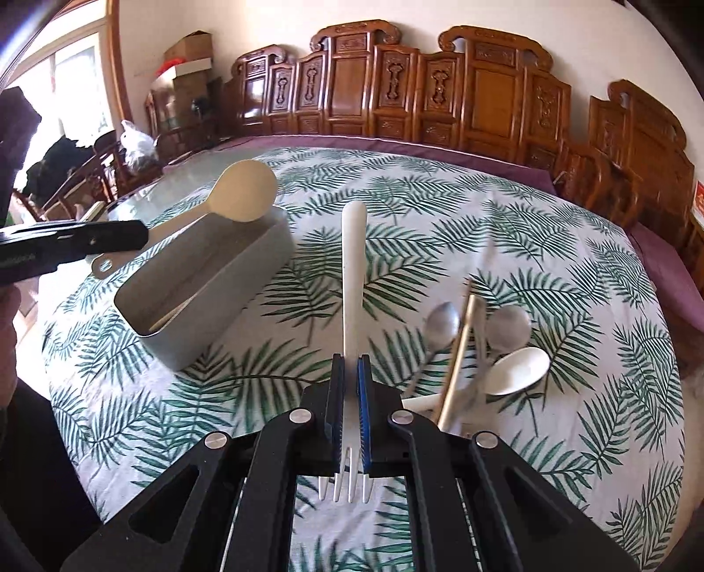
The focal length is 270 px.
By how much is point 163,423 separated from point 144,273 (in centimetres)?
16.8

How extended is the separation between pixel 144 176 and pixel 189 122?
469mm

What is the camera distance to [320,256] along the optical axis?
0.308 metres

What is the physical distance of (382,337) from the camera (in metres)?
0.226

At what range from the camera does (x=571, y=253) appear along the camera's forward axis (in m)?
0.298

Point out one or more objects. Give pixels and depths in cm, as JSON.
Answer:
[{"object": "white plastic spoon", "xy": [519, 370], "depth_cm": 17.8}, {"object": "leaf-print cloth", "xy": [440, 229], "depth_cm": 33.8}, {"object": "white fork", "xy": [352, 273], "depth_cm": 12.6}, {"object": "grey oblong bin", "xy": [211, 317], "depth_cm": 22.0}, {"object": "gold-coloured stick", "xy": [460, 357], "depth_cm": 19.5}]

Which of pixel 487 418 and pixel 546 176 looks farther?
pixel 546 176

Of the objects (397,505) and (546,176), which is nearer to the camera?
(397,505)

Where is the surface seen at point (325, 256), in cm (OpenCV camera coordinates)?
(-2.8, -4.6, 30.7)

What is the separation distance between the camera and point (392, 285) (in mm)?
270

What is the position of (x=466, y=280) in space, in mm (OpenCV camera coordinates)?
(123, -18, 269)

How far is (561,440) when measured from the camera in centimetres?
14.1

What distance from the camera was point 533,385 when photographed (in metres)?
0.179

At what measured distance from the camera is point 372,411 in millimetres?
83

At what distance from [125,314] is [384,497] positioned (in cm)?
29.6

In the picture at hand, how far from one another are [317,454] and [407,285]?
0.719ft

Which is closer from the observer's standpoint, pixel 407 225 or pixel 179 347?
pixel 179 347

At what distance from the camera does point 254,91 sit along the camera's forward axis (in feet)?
4.237
